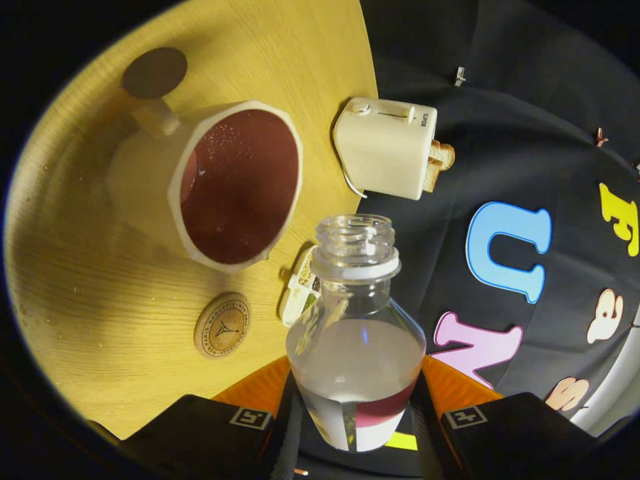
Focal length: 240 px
the uncapped bottle near x=354, y=332 to the point at x=374, y=378 straight line:
2.2 cm
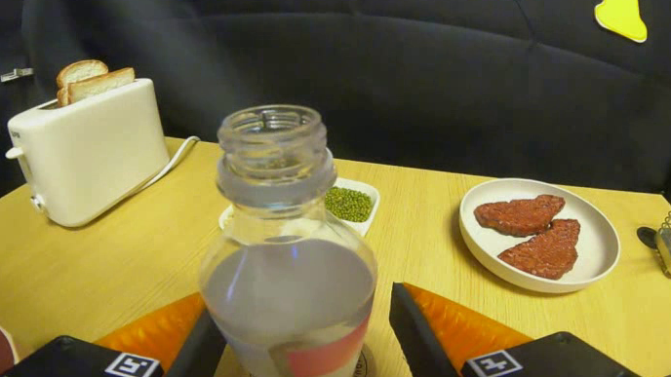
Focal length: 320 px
the point at x=572, y=222 to the bottle near x=289, y=266 straight line:
35.2 cm
